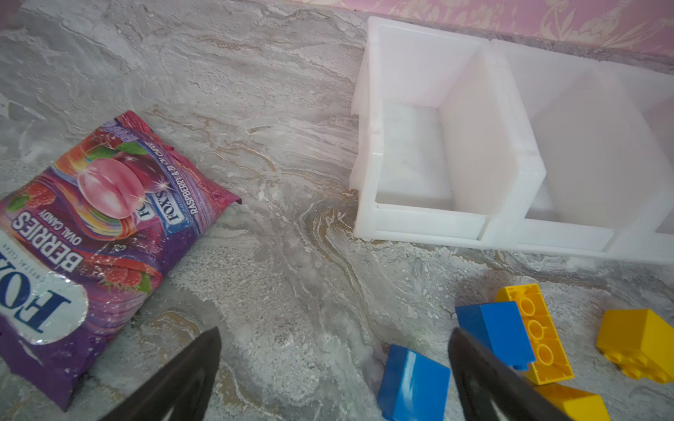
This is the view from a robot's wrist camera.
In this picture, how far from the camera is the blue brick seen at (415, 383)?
15.3 cm.

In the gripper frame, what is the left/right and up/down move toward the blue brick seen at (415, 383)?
Right: 5.2 cm, then down: 7.6 cm.

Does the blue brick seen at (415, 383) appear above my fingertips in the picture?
No.

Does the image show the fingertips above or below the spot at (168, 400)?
Above.

